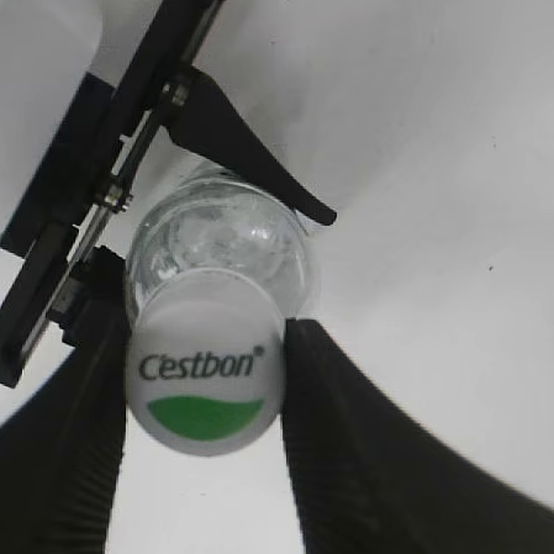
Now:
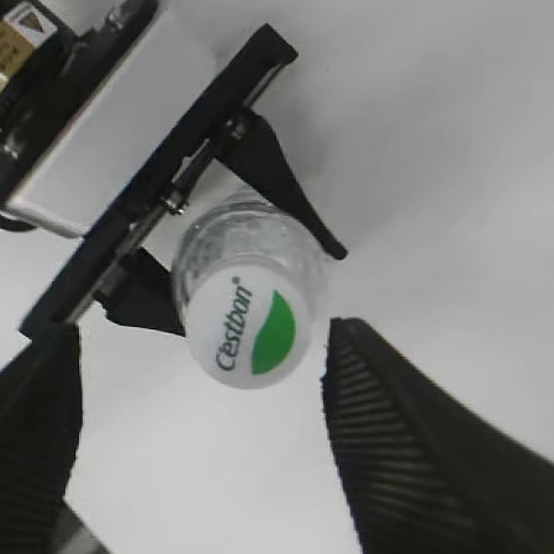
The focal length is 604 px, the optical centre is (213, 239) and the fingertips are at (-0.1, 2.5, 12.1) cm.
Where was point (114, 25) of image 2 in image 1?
out of view
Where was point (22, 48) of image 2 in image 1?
out of view
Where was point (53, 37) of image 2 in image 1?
out of view
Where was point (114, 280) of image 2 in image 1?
[68, 294]
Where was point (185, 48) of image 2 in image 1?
[49, 17]
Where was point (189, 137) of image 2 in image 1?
[123, 112]
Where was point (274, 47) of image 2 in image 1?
out of view
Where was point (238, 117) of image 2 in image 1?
[176, 78]
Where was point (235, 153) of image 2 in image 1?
[178, 124]
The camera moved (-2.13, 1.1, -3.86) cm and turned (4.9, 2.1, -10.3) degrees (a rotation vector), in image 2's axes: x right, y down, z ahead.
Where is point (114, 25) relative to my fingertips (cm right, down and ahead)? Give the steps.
In image 1: out of view, so can't triangulate
Estimated depth ~ 15.9 cm
Right of the camera = (x - centre x) * depth / focal length = (114 - 213) * 15.9 / 604 = -2.6 cm
Down from the camera = (y - centre y) * depth / focal length = (25 - 239) * 15.9 / 604 = -5.6 cm
Offset = (right, down, depth) - fingertips = (-2.6, -5.6, 15.9) - (-0.1, 2.5, 12.1) = (-2.5, -8.1, 3.8) cm
If I closed now, would that point be between the fingertips? no
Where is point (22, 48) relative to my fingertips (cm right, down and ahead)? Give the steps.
In image 1: out of view, so can't triangulate
Estimated depth ~ 21.1 cm
Right of the camera = (x - centre x) * depth / focal length = (22 - 213) * 21.1 / 604 = -6.7 cm
Down from the camera = (y - centre y) * depth / focal length = (48 - 239) * 21.1 / 604 = -6.7 cm
Offset = (right, down, depth) - fingertips = (-6.7, -6.7, 21.1) - (-0.1, 2.5, 12.1) = (-6.6, -9.2, 9.0) cm
If I closed now, would that point be between the fingertips? no
